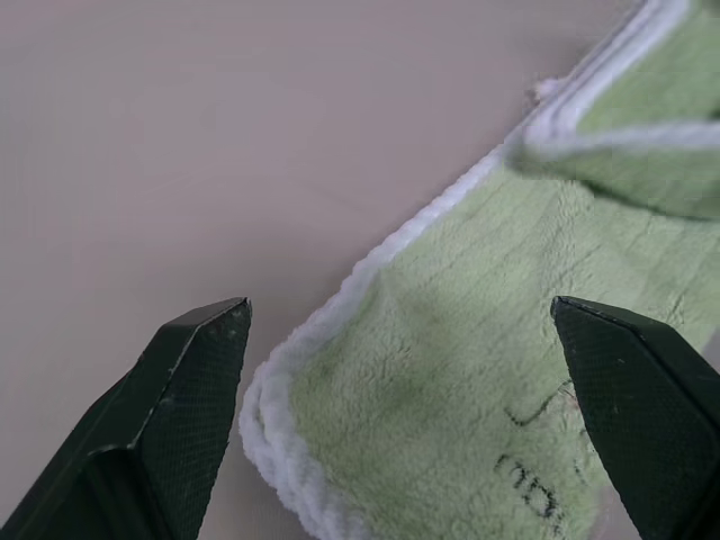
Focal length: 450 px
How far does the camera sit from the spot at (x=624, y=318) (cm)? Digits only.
7.9
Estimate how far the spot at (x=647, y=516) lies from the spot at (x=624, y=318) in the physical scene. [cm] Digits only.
3.2
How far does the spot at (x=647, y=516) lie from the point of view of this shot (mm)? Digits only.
70
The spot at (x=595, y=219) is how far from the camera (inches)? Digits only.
6.5
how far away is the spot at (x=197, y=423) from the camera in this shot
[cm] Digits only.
7.2
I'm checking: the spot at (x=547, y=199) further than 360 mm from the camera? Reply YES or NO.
NO
